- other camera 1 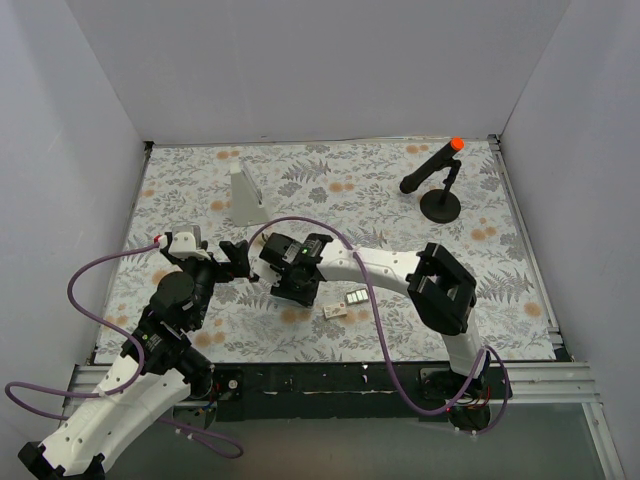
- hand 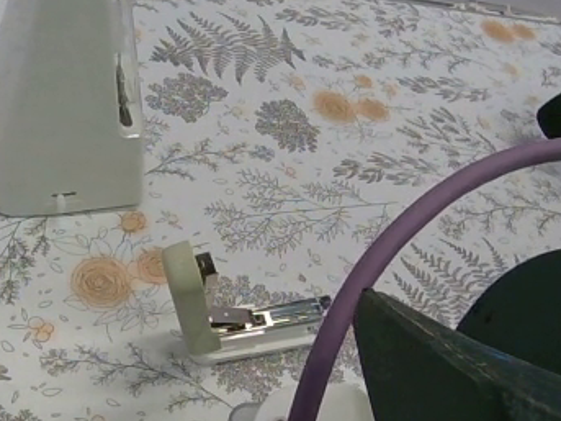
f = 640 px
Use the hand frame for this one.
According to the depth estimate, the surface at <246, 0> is 655 mm from the camera.
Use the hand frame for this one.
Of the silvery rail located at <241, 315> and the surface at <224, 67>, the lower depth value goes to the silvery rail located at <241, 315>.
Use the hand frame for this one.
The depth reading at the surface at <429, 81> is 676 mm.
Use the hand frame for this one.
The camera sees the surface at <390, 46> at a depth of 691 mm.
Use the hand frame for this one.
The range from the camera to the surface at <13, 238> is 403 mm.
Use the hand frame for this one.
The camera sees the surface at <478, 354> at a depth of 107 mm.
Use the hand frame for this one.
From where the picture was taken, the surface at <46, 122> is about 365 mm away.
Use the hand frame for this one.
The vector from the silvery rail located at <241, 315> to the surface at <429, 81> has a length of 385 mm.
